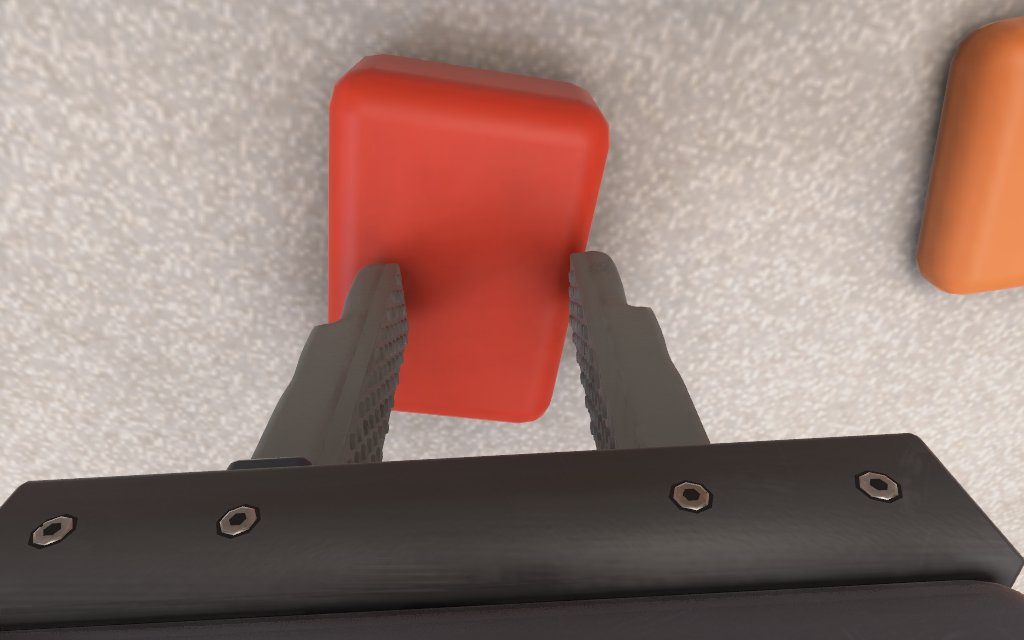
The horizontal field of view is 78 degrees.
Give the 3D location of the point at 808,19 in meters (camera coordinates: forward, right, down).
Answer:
(0.171, 0.080, -0.081)

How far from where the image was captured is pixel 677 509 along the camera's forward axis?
0.069 m

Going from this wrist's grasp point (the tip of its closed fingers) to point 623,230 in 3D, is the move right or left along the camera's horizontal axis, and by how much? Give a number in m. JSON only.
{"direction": "right", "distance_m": 0.042}

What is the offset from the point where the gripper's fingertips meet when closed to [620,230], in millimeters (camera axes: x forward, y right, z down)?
(37, 41, -21)

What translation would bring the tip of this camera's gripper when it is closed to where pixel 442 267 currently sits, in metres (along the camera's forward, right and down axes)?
(0.002, -0.012, -0.006)

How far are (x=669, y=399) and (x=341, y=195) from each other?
0.315ft

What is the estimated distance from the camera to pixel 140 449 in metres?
0.241

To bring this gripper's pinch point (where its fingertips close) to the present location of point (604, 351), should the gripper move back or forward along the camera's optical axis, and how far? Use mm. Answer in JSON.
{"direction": "back", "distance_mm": 44}

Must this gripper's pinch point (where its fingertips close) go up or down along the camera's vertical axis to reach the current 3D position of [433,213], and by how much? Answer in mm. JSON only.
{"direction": "up", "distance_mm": 19}

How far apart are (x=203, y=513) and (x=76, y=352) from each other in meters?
0.186

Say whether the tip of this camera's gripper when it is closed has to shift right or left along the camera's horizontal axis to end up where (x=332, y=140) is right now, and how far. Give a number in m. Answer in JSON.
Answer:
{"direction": "left", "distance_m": 0.037}

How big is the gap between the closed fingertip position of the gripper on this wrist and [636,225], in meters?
0.063

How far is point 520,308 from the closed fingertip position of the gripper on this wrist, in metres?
0.013

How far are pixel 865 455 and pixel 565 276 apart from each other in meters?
0.103

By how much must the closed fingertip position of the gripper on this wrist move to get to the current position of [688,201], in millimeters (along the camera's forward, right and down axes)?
(33, 61, -29)

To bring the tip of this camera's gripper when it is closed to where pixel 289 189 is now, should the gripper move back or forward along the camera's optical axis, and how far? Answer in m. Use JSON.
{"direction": "forward", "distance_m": 0.027}

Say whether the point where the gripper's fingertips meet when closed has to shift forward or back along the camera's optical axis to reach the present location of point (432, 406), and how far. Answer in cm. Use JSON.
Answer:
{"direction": "forward", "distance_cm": 2.6}

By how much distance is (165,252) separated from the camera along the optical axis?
0.657 ft

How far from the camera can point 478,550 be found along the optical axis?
66 mm

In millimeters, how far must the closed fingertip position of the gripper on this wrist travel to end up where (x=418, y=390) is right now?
42
